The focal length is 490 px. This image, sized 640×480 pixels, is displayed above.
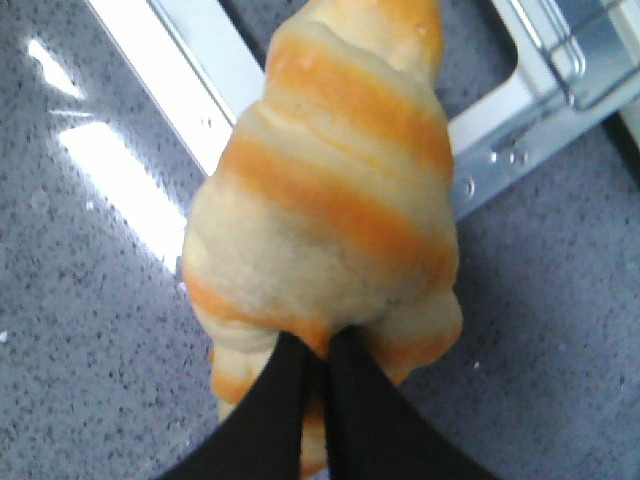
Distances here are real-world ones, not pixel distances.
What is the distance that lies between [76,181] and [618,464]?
301 mm

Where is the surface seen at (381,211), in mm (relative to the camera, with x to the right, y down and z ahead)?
(14, -4, 103)

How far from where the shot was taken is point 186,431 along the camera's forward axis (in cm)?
22.9

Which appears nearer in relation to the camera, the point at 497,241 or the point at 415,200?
the point at 415,200

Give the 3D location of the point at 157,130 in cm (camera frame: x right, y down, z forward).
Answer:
(-7.0, -4.3, 21.7)

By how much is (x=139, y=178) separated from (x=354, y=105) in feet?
0.464

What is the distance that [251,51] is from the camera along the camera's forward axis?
0.214 m

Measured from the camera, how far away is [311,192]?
0.333 ft

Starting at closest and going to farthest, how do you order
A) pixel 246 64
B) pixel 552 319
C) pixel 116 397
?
pixel 246 64 < pixel 116 397 < pixel 552 319

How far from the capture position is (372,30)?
0.112 meters

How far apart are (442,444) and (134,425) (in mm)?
196

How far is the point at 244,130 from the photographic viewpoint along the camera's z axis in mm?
110

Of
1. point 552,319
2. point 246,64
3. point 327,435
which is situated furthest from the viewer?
point 552,319

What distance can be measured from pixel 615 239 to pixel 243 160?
0.218 meters

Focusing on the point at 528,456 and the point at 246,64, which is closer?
the point at 246,64

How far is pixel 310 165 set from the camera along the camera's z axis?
0.103 m

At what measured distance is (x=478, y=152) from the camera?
8.16 inches

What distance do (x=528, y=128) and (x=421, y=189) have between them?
4.94 inches

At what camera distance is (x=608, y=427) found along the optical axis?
255 mm

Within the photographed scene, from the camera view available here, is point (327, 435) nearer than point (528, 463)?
Yes

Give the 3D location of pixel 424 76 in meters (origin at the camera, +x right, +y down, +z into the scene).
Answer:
(0.025, -0.035, 0.113)

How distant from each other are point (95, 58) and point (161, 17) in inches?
1.50

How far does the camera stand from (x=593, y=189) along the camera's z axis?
0.800 feet
